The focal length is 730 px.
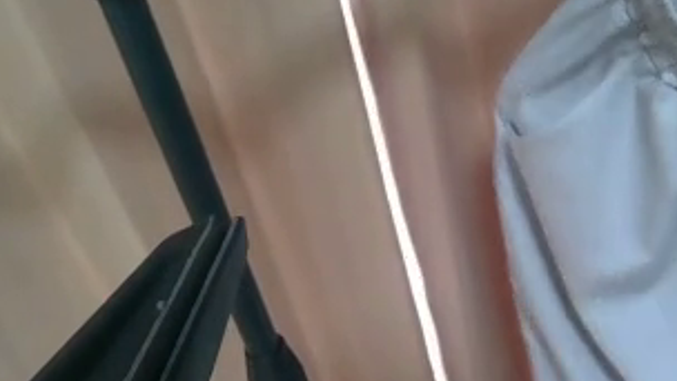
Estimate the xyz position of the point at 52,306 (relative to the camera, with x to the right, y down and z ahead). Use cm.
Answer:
(-24.4, 10.3, 66.4)

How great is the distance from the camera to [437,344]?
0.752 m

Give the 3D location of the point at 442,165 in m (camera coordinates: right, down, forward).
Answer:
(0.094, -0.021, 0.639)

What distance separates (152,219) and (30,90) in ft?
0.427

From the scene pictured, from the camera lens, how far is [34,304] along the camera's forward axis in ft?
2.159

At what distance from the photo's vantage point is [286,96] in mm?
614

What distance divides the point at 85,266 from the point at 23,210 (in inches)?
2.69

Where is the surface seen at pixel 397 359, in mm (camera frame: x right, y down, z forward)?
(65, 183, 764)

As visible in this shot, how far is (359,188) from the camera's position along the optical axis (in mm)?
651

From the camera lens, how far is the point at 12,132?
0.592 meters

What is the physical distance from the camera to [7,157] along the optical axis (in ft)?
1.970

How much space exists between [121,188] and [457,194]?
0.286 meters

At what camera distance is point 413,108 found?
2.000 ft

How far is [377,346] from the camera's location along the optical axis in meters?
0.757

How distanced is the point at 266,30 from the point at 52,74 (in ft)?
0.507

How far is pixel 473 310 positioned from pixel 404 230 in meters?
0.134

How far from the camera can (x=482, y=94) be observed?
65.5 centimetres
